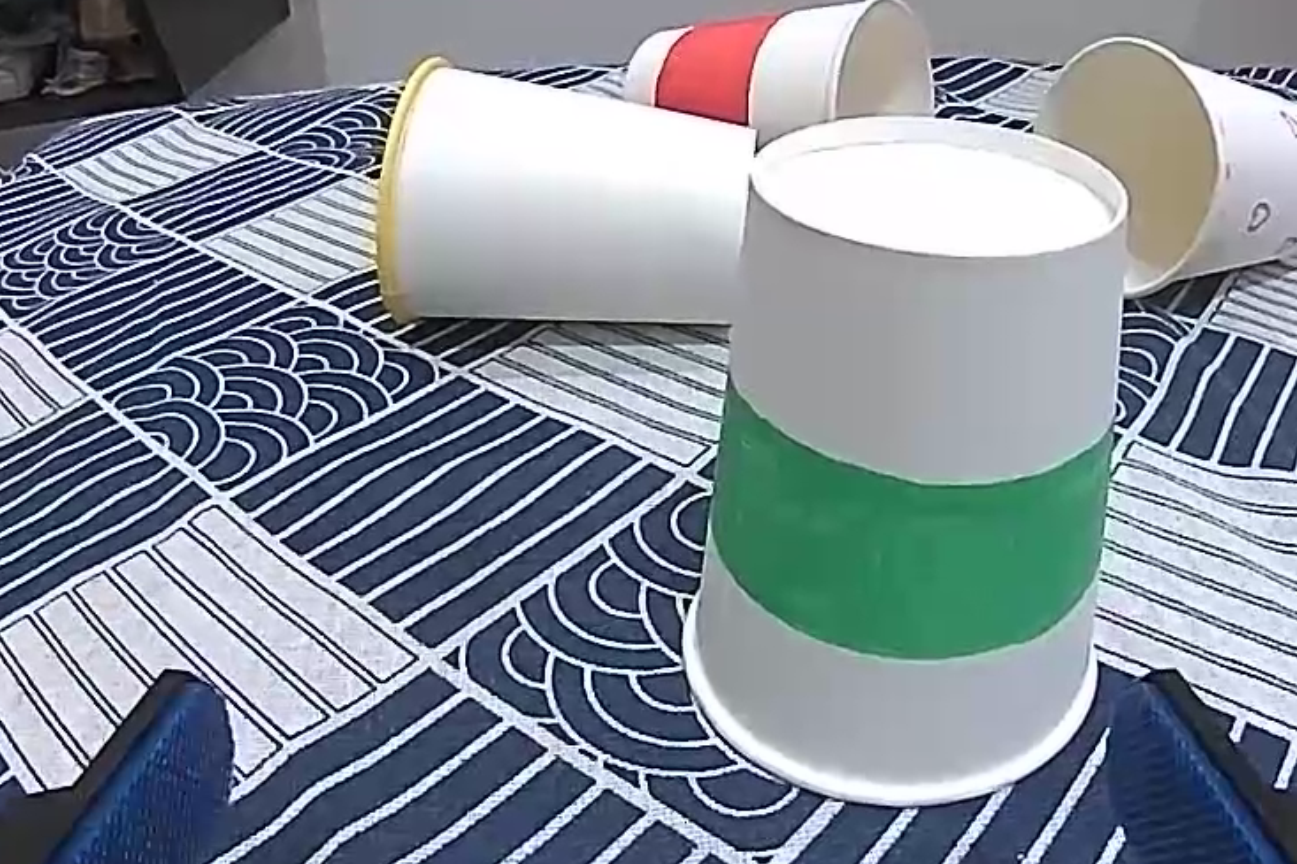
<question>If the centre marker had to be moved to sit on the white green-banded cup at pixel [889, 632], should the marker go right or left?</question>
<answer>right</answer>
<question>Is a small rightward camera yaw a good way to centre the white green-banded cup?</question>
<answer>yes</answer>
